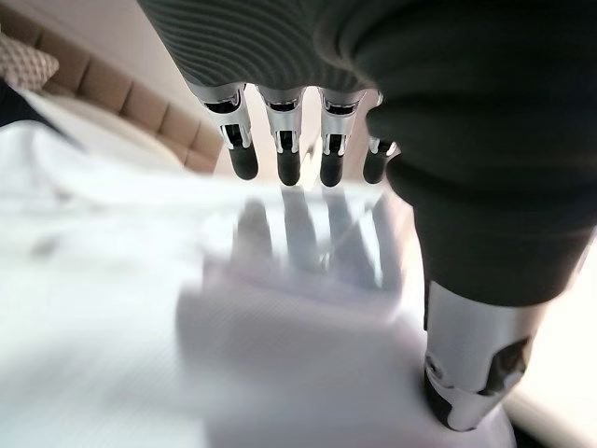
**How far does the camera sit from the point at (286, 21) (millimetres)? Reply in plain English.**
61 millimeters from the camera.

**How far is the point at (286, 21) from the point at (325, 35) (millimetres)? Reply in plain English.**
Roughly 10 millimeters in a straight line.

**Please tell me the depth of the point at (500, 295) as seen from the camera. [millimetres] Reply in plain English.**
About 64 millimeters from the camera.

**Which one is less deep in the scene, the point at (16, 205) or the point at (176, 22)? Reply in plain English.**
The point at (176, 22), I think.

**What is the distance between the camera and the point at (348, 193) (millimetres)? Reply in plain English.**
181 millimeters, roughly.

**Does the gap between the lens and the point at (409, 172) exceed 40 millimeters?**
Yes.

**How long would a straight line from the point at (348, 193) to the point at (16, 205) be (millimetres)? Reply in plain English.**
I get 185 millimeters.

